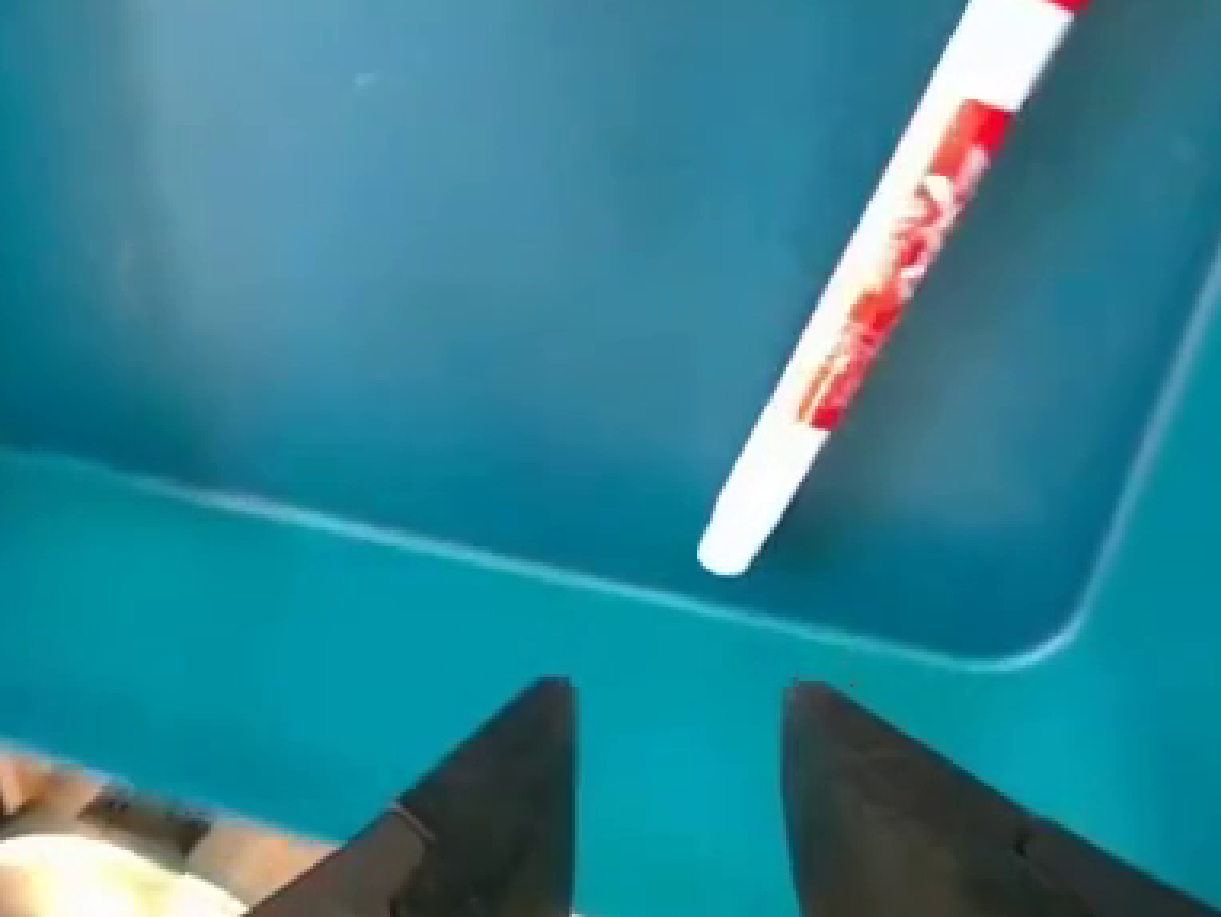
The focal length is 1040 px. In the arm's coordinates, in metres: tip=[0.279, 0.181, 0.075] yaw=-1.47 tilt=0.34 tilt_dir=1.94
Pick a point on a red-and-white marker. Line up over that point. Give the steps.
Red-and-white marker: pixel (896, 276)
Going straight down, the gripper lands at: (805, 499)
Gap right in the picture ~ 0.011 m
Gap up in the picture ~ 0.039 m
Picture right, in the arm's axes = (cos(yaw), sin(yaw)) = (cos(-1.47), sin(-1.47)) = (0.101, -0.995)
Picture up, in the arm's axes = (-sin(yaw), cos(yaw)) = (0.995, 0.101)
Move = gap right * picture right + gap up * picture up = 0.011 * (0.101, -0.995) + 0.039 * (0.995, 0.101) = (0.040, -0.007) m
New position = tip + move = (0.279, 0.181) + (0.040, -0.007) = (0.319, 0.174) m
Length of the move = sqrt(0.040**2 + (-0.007)**2) = 0.041 m
Lined up before the move (within 0.02 m)? 0.041 >= 0.02, so no
